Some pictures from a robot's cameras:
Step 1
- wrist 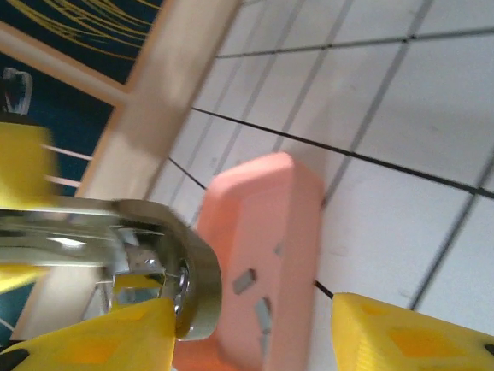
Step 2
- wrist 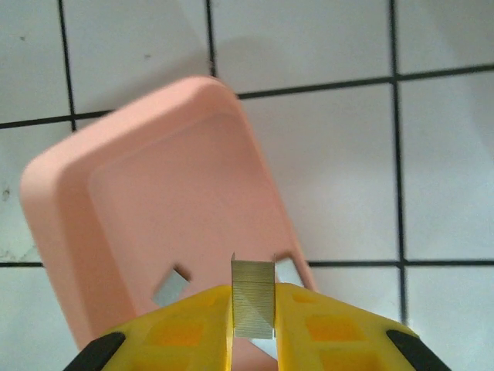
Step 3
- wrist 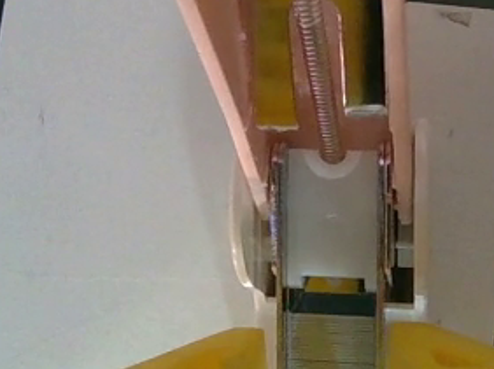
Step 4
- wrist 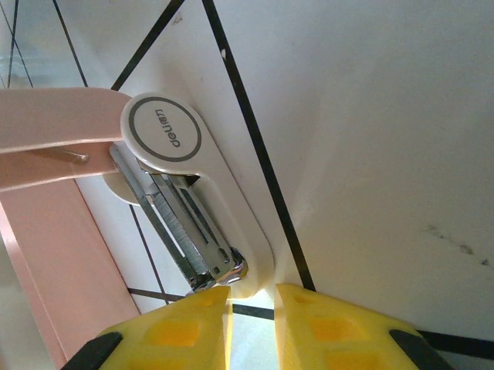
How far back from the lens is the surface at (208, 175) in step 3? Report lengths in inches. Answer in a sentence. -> The surface at (208, 175) in step 3 lies at roughly 4.8 inches from the camera.
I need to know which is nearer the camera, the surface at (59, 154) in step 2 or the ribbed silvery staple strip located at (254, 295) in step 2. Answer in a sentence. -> Between the ribbed silvery staple strip located at (254, 295) in step 2 and the surface at (59, 154) in step 2, the nearer to the camera turns out to be the ribbed silvery staple strip located at (254, 295) in step 2.
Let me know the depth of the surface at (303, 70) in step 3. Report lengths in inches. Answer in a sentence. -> The z-distance from the camera to the surface at (303, 70) in step 3 is 3.2 inches.
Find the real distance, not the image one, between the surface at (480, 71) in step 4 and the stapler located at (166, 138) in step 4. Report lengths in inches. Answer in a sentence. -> The actual distance between the surface at (480, 71) in step 4 and the stapler located at (166, 138) in step 4 is close to 2.7 inches.
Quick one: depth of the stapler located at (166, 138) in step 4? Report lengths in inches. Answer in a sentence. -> In camera coordinates, the stapler located at (166, 138) in step 4 has a depth of 3.2 inches.
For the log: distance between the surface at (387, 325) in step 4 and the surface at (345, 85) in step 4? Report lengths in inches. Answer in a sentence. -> The surface at (387, 325) in step 4 and the surface at (345, 85) in step 4 sit about 2.0 inches from each other.
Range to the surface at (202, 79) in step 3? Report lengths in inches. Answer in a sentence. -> The distance from the camera to the surface at (202, 79) in step 3 is 4.8 inches.
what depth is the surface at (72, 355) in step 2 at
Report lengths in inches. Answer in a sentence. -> The camera sees the surface at (72, 355) in step 2 at a depth of 8.5 inches.
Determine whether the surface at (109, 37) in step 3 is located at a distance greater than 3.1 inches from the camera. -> Yes
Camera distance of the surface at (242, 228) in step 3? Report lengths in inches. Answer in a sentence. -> The distance between the lens and the surface at (242, 228) in step 3 is 3.8 inches.
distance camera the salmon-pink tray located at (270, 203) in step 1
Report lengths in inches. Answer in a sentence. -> Looking through the camera, the salmon-pink tray located at (270, 203) in step 1 is about 12.9 inches away.
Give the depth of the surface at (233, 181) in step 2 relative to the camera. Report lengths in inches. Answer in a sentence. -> Looking through the camera, the surface at (233, 181) in step 2 is about 7.1 inches away.
